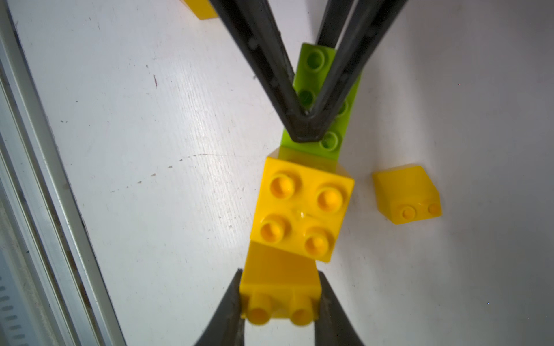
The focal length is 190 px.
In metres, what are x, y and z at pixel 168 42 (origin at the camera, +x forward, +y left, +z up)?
(0.166, 0.093, 0.103)

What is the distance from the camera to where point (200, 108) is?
0.170 meters

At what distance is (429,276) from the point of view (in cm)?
16.7

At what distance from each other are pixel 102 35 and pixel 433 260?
340mm

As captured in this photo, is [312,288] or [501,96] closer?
[312,288]

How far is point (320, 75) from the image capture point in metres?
0.090

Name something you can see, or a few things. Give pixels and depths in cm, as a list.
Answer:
- yellow square brick [301, 209]: 7.3 cm
- loose yellow brick [406, 197]: 13.4 cm

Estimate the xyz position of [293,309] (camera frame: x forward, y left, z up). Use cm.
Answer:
(7.1, -0.6, -4.7)

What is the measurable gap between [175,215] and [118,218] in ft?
0.199

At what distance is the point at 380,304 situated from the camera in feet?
0.572

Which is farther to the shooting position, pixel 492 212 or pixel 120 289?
pixel 120 289

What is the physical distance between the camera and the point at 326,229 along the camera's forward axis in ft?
0.243

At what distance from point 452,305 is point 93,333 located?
1.163 ft

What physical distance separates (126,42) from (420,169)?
0.263 metres

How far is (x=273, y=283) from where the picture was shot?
2.92 inches

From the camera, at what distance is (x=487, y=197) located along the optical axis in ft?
0.510

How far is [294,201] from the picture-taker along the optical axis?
7.3cm

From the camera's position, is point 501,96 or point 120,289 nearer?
point 501,96
